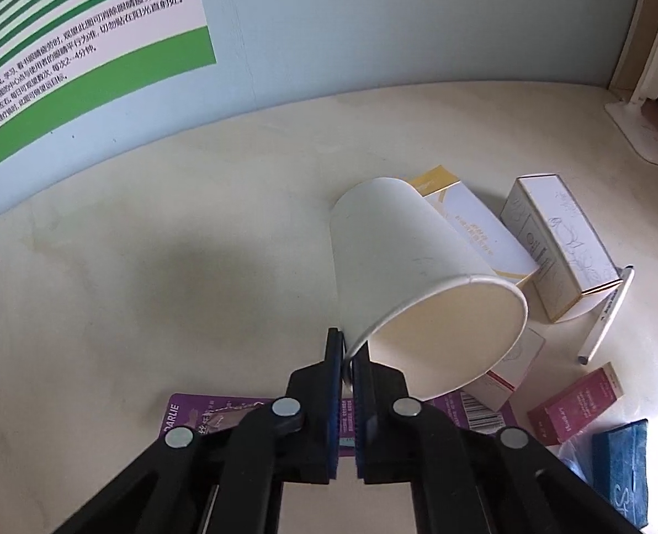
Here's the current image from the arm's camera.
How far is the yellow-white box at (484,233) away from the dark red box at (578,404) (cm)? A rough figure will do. 14 centimetres.
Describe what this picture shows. A black two-fingered gripper grips a tilted white paper cup above a pale tabletop, with several small boxes, a dark blue package and a slim white pen-like object nearby.
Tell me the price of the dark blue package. Can't tell from the photo.
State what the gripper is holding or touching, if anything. The gripper is pinching the rim of a white paper cup.
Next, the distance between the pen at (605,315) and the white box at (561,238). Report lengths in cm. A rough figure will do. 8 centimetres.
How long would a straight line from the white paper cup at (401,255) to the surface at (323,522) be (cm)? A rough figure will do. 17 centimetres.
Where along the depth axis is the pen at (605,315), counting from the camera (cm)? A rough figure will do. 21 centimetres.
